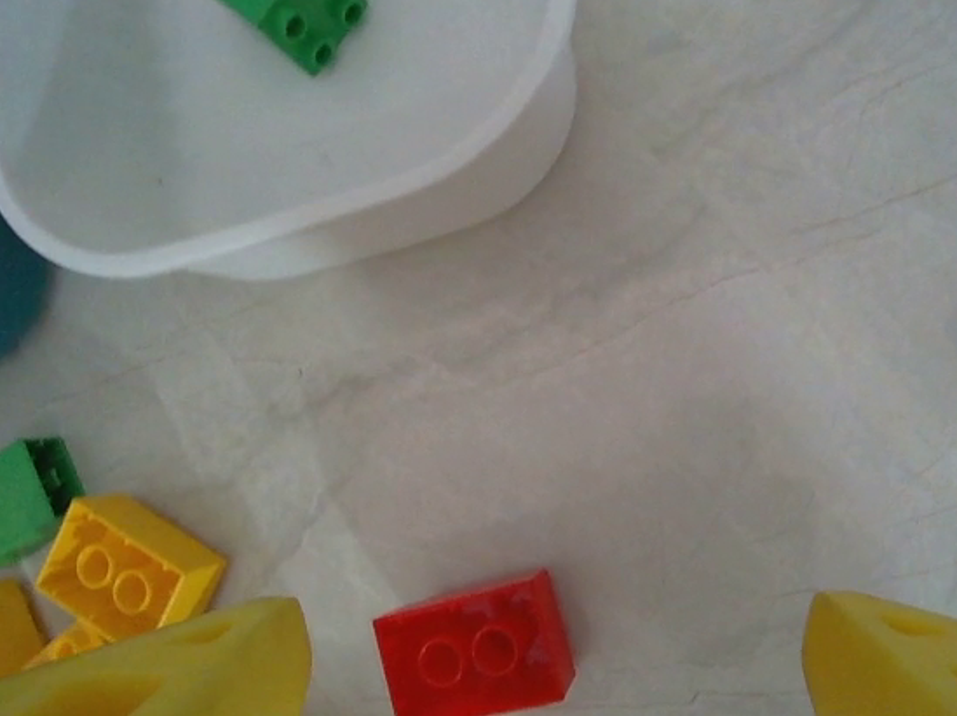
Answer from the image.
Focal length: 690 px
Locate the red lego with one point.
[473, 650]
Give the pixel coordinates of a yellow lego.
[122, 567]
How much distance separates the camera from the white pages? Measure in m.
No white pages in this image
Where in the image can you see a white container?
[516, 119]
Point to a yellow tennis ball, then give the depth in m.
Not visible
